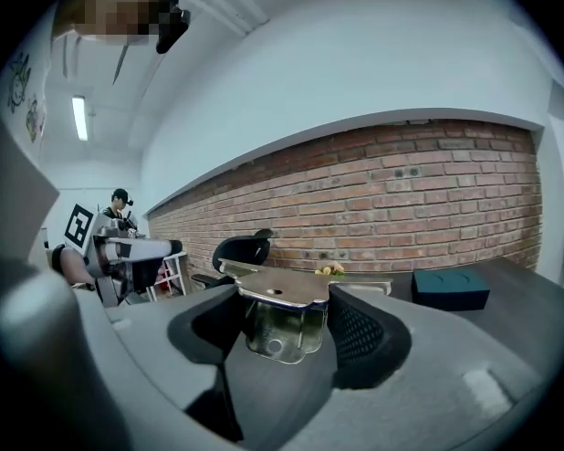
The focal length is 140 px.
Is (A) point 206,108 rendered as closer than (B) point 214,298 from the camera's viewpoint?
No

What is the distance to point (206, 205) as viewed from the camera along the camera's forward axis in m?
1.125

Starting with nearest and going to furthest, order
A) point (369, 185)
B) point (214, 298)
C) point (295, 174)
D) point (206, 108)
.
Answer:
point (214, 298), point (369, 185), point (295, 174), point (206, 108)

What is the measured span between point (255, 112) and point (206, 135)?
0.478 meters

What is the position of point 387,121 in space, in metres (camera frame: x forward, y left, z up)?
(0.397, -0.437, 0.427)

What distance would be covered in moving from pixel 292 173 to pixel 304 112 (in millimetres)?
303

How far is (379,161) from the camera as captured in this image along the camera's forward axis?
48.8cm

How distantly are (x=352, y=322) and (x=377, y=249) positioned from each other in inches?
24.44

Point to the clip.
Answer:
(295, 288)

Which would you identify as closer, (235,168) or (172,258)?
(235,168)

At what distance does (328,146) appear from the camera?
587 mm

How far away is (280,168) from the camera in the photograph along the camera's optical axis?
728mm

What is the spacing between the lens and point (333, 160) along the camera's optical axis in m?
0.587

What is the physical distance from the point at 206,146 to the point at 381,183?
111.4 centimetres

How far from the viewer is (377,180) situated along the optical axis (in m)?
0.506

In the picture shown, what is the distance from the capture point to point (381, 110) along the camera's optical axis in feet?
1.121

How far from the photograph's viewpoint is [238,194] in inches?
35.75

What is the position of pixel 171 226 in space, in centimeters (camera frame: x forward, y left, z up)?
(167.7, 158.9, -3.3)
